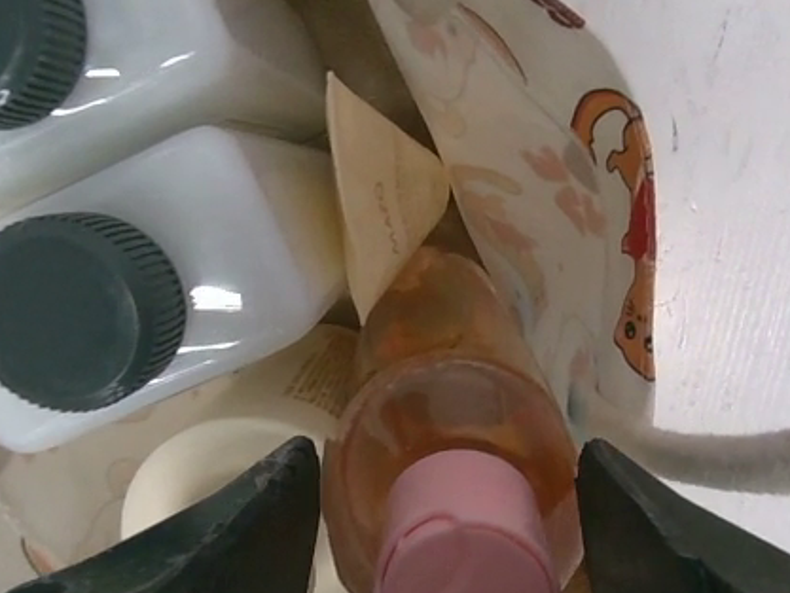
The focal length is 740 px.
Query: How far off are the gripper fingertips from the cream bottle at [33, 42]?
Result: 10.1 cm
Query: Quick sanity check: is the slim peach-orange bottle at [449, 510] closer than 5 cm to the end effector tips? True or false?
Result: true
